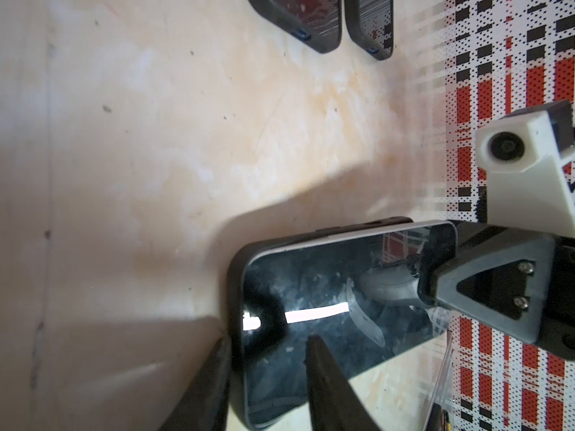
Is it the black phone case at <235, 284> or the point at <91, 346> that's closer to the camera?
The point at <91, 346>.
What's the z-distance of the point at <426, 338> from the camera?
17.1 centimeters.
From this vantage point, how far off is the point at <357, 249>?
12.3 centimeters.
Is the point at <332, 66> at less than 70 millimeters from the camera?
Nope.
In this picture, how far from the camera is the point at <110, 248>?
6.5 centimeters.
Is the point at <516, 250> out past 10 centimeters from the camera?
Yep.
